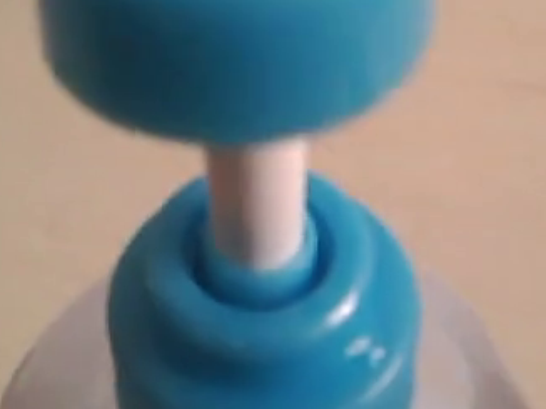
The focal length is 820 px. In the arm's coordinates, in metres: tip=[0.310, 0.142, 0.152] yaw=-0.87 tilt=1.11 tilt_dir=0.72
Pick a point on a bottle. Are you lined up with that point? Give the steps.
Bottle: at (262, 379)
Spot straight below the gripper: (277, 341)
Offset right in the image ≈ -0.001 m
Offset up in the image ≈ -0.019 m
Image right, in the arm's axes = (cos(yaw), sin(yaw)) = (cos(-0.87), sin(-0.87)) = (0.645, -0.764)
Image up, in the arm's axes = (-sin(yaw), cos(yaw)) = (0.764, 0.645)
Move = offset right × image right + offset up × image up = -0.001 × (0.645, -0.764) + (-0.019) × (0.764, 0.645) = (-0.015, -0.011) m
Goal = tip + move = (0.310, 0.142) + (-0.015, -0.011) = (0.295, 0.131) m
Length of the move = √((-0.015)² + (-0.011)²) = 0.019 m
Lined up (within 0.02 m)? 0.019 < 0.02, so yes
